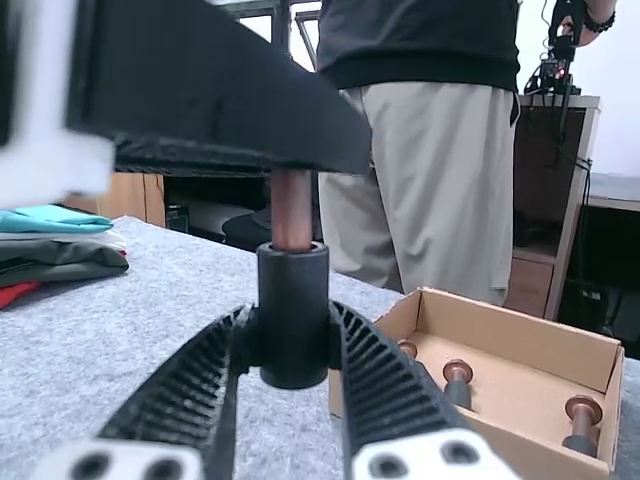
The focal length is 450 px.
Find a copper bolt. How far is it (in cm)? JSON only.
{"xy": [456, 370], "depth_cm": 31.6}
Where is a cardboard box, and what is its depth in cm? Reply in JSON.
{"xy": [530, 362], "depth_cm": 35.0}
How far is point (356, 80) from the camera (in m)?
0.64
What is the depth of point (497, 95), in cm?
59.7
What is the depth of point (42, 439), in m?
0.26
